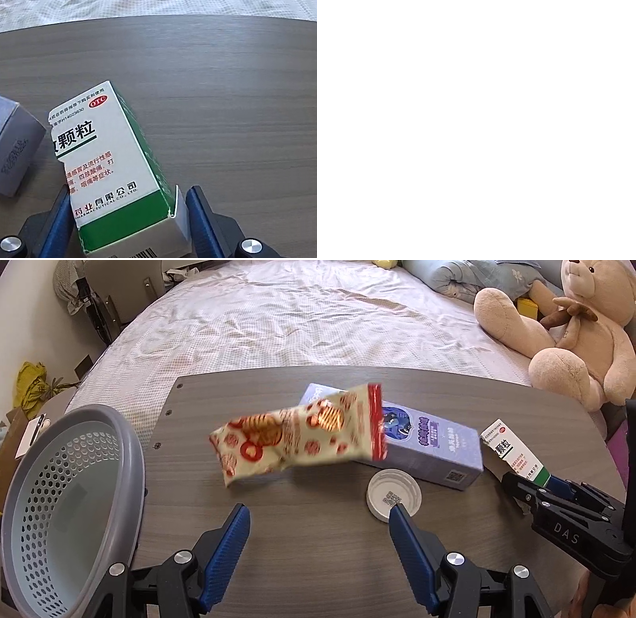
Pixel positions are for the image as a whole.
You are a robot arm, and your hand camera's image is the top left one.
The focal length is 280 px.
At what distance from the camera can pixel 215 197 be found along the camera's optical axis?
0.436ft

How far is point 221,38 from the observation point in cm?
20.0

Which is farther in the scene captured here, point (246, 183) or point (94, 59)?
point (94, 59)

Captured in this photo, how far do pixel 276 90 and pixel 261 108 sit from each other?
2.1 centimetres

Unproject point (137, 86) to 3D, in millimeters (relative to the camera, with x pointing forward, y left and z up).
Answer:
(176, 13, 27)

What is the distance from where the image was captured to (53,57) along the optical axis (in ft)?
0.649

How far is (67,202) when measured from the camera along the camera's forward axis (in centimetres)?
10.3

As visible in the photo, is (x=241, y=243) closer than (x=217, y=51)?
Yes

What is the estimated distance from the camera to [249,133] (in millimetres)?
153

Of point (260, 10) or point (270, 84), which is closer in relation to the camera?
point (270, 84)

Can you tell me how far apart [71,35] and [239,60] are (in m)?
0.135

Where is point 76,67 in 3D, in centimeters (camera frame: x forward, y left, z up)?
(19.0, 5.8, 4.4)

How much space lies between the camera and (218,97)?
0.550ft

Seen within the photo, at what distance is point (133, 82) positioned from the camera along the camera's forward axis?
17.8cm

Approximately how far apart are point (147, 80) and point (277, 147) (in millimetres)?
91

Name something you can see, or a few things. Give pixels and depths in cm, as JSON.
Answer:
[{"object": "grey wood-grain table", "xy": [312, 136], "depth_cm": 14.9}, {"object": "green-and-white cardboard medicine box", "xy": [118, 176], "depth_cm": 10.6}]

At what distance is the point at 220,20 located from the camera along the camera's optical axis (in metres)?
0.214
